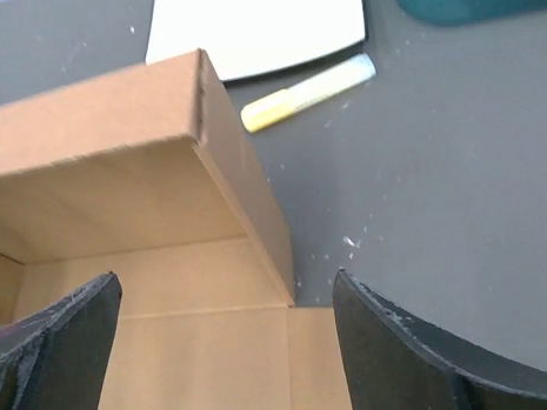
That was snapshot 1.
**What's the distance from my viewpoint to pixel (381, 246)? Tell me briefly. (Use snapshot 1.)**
Estimated at 34.0 centimetres.

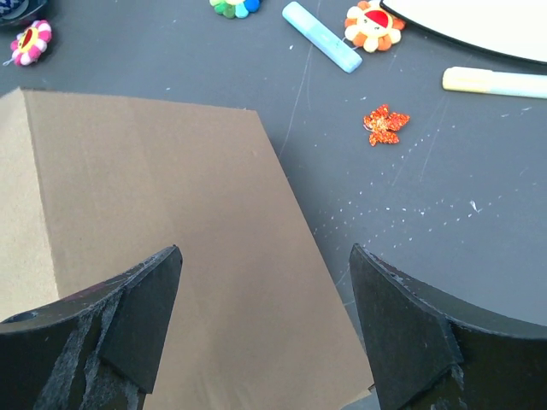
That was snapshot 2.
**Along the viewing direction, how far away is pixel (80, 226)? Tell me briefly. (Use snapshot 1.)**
Approximately 34.0 centimetres.

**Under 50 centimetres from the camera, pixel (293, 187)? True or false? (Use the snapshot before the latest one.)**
True.

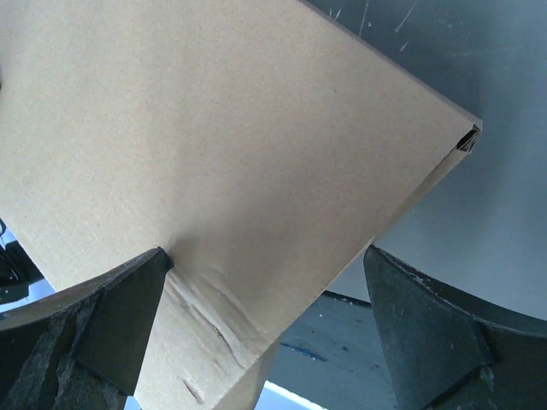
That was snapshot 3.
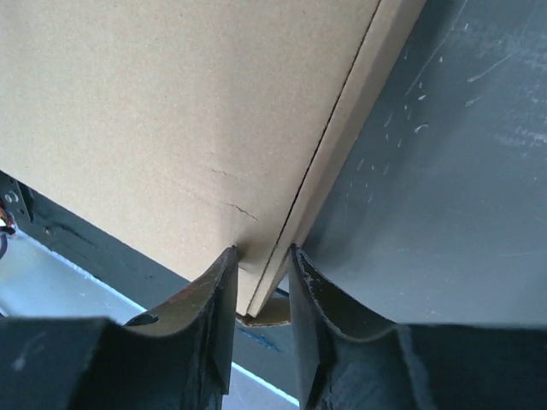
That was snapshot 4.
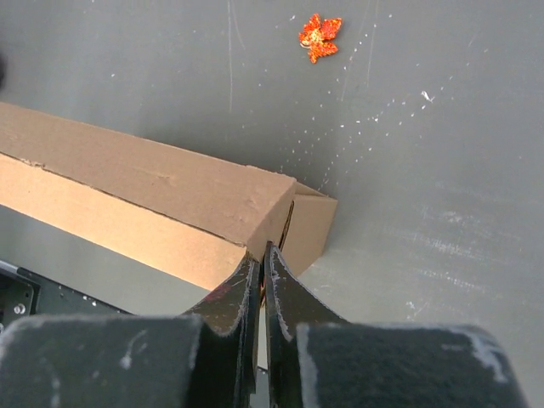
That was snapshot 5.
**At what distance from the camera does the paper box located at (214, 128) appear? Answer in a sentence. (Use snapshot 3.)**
Its depth is about 13.6 centimetres.

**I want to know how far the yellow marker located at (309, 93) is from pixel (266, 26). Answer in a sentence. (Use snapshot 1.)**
They're about 9.0 centimetres apart.

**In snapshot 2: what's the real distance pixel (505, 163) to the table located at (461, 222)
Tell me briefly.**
Estimated: 7.7 centimetres.

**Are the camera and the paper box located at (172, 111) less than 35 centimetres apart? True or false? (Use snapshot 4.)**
True.

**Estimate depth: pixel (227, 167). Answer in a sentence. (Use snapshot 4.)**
Its depth is about 14.9 centimetres.

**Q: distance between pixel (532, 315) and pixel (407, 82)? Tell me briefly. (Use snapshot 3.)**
14.8 centimetres

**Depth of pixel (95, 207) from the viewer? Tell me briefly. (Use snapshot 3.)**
16.3 centimetres from the camera.

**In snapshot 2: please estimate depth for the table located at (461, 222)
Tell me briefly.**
32.0 centimetres, roughly.

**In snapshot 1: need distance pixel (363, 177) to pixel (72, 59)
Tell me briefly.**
Approximately 36.5 centimetres.

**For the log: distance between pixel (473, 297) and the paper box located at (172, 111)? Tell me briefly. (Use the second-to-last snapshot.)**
Around 17.9 centimetres, point to point.

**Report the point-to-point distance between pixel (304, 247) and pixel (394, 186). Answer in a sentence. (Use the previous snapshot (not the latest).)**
I get 7.2 centimetres.

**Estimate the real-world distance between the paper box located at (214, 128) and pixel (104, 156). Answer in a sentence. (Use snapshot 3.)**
It comes to 6.2 centimetres.

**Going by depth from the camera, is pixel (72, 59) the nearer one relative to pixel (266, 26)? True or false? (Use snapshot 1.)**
False.

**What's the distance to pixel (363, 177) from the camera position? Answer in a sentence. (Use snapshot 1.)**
Pixel (363, 177) sits about 36.6 centimetres away.

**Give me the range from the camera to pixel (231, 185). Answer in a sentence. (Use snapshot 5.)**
That's 19.3 centimetres.

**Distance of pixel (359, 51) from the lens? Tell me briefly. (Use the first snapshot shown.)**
Depth: 41.5 centimetres.

